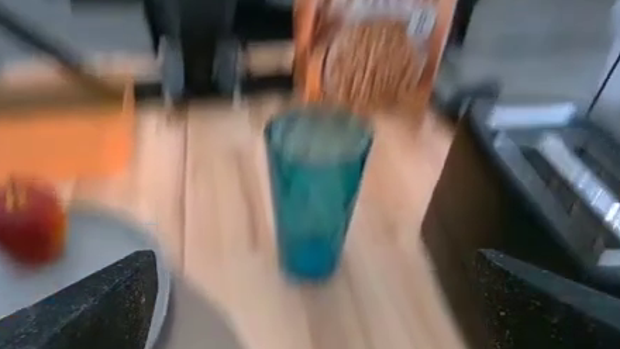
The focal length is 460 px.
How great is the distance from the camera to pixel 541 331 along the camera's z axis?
0.09 metres

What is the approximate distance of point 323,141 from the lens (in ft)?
1.36

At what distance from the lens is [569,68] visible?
2627 millimetres

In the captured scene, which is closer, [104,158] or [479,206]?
[479,206]

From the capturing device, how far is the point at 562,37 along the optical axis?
2.98 m

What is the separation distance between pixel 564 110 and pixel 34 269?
51.8 centimetres

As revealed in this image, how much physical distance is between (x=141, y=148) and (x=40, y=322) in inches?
23.20

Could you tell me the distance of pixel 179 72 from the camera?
69.8cm

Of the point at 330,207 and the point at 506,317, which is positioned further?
the point at 330,207

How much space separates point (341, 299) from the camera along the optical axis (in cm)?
43.7

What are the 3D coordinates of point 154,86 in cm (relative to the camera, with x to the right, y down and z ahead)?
(-25.1, -14.1, 72.4)

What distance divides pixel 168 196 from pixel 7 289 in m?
0.19

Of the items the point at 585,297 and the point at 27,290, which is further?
the point at 27,290

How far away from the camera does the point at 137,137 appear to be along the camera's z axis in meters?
0.64

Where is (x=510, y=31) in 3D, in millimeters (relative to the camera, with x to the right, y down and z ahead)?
(1265, -905, 3022)

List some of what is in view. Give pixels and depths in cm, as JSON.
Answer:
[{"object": "tumbler", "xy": [316, 193], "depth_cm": 38.0}]

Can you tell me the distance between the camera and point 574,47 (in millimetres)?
2864

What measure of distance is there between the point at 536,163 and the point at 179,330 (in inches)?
12.86
